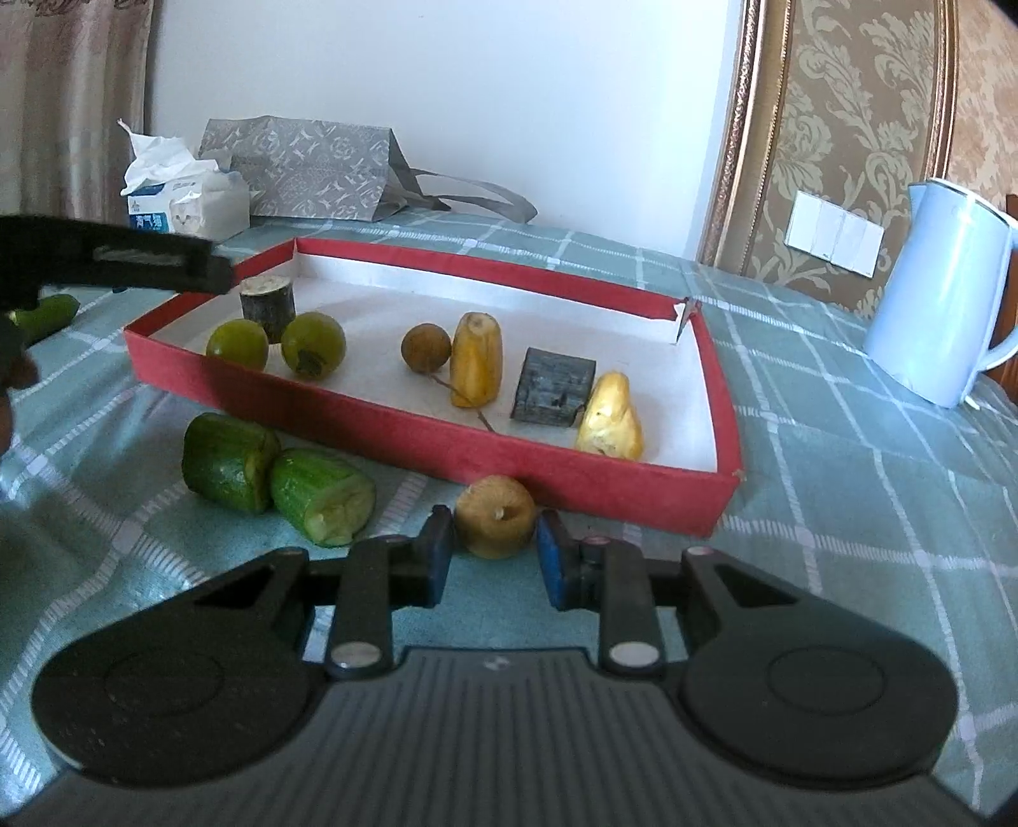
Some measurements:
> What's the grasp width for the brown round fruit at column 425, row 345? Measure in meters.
0.028 m.
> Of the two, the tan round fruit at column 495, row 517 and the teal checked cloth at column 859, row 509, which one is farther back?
The teal checked cloth.
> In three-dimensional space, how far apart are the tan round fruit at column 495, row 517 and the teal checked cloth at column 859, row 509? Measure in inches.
8.4 in.
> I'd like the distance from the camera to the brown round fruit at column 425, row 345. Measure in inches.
9.9 in.
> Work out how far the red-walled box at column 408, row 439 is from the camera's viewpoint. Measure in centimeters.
18.7 cm.
